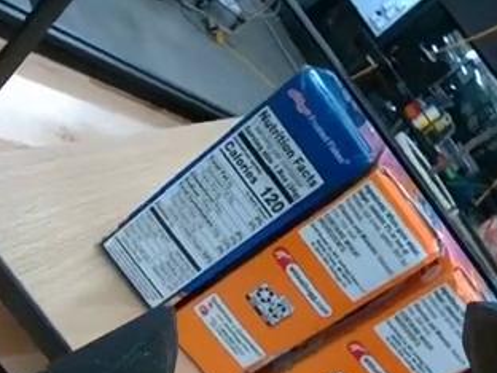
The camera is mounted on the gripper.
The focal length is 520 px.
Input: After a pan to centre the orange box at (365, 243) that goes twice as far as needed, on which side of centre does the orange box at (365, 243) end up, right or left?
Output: left
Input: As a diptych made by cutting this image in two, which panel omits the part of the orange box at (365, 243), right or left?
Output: left
